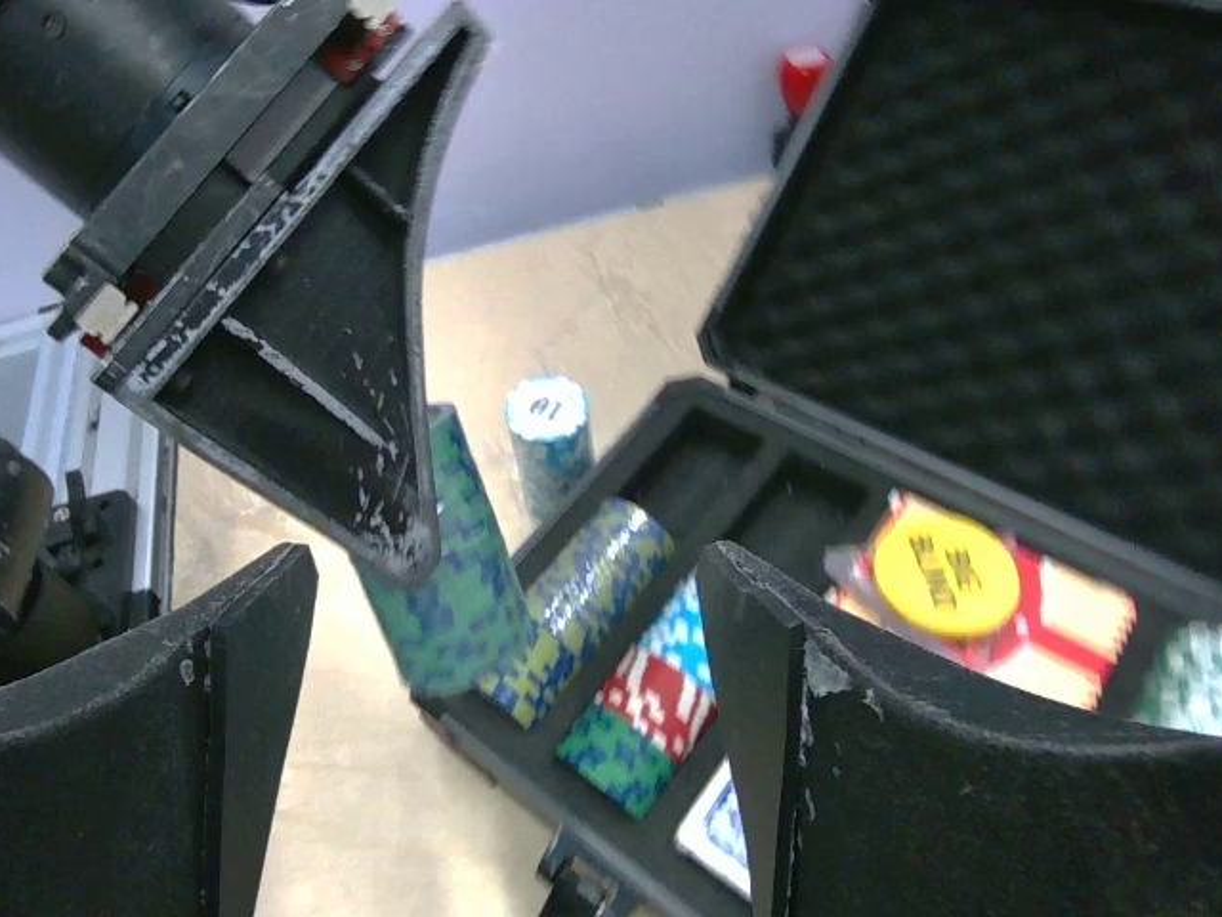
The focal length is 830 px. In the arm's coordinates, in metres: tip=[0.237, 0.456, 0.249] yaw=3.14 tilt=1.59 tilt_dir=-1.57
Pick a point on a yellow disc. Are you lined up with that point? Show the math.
Yellow disc: at (946, 564)
Where the gripper would land if it went straight down: (579, 845)
Error right in the picture: about 0.144 m
Error up in the picture: about 0.086 m
Picture right, in the arm's axes = (cos(yaw), sin(yaw)) = (cos(3.14), sin(3.14)) = (-1.000, 0.002)
Picture up, in the arm's axes = (-sin(yaw), cos(yaw)) = (-0.002, -1.000)
Move = error right * picture right + error up * picture up = 0.144 * (-1.000, 0.002) + 0.086 * (-0.002, -1.000) = (-0.144, -0.086) m
Goal = tip + move = (0.237, 0.456) + (-0.144, -0.086) = (0.093, 0.370) m
Length of the move = sqrt((-0.144)^2 + (-0.086)^2) = 0.168 m
Lined up (within 0.02 m)? 0.168 >= 0.02, so no
